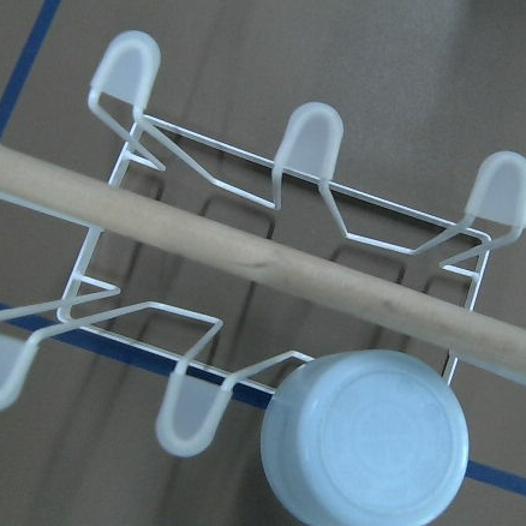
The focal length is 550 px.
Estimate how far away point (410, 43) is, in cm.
36.2
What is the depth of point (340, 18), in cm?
36.3
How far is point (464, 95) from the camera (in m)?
0.36
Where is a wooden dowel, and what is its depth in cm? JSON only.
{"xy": [488, 342], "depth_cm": 16.6}
